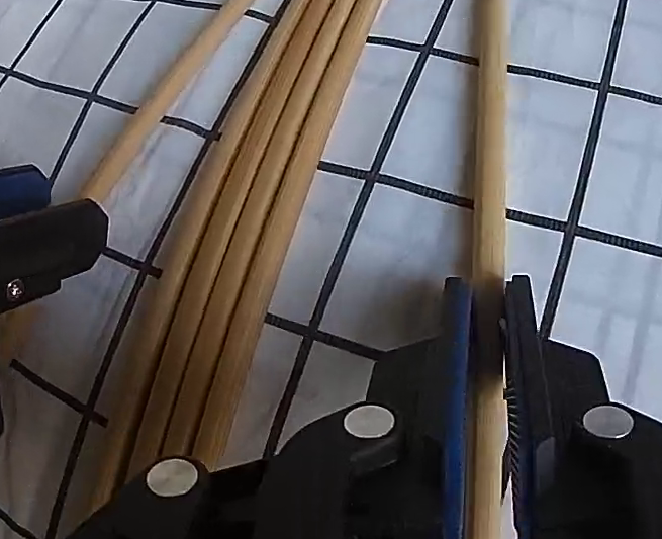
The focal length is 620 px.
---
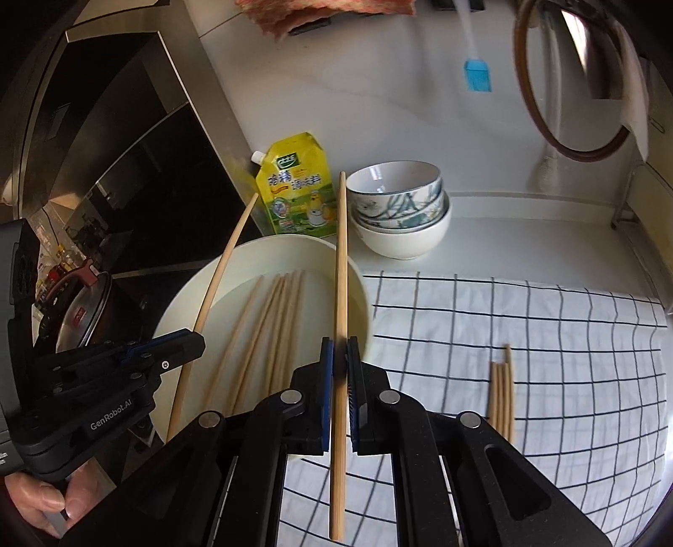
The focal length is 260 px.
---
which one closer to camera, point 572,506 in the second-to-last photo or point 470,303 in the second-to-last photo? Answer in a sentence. That's point 572,506 in the second-to-last photo.
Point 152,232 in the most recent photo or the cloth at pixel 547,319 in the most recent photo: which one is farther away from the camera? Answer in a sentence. Point 152,232 in the most recent photo is farther.
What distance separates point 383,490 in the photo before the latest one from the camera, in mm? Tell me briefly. 78 millimetres or so.
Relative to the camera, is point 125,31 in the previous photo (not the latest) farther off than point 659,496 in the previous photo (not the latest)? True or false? True.
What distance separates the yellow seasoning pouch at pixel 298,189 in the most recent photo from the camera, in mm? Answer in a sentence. The yellow seasoning pouch at pixel 298,189 in the most recent photo sits about 398 millimetres away.
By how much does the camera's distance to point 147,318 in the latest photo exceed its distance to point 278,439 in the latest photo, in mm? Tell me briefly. 301 millimetres more distance.
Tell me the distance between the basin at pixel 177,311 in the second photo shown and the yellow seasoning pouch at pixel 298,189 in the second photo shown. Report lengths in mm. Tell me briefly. approx 267 millimetres
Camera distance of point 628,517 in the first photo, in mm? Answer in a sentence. The camera is 63 millimetres from point 628,517 in the first photo.
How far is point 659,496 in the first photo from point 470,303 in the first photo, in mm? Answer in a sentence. It's about 65 millimetres.
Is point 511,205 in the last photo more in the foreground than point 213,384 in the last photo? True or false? False.
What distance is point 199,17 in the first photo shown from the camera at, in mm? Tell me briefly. Estimated at 177 millimetres.
